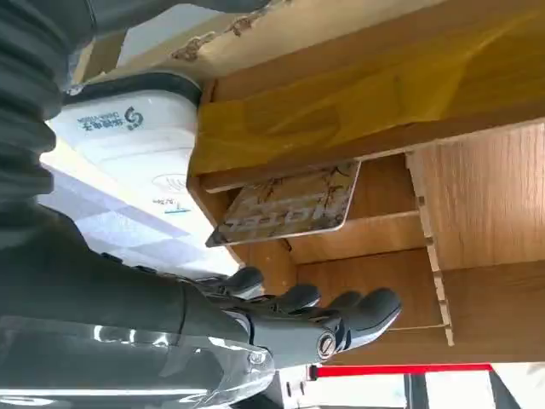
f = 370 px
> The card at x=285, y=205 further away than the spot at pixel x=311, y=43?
No
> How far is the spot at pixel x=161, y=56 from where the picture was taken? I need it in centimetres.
19 cm
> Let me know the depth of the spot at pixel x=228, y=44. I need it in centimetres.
18 cm
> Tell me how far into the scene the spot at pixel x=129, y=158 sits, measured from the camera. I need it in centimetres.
23 cm
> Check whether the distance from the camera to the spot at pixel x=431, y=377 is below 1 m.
No
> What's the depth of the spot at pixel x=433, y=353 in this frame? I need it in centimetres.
23 cm
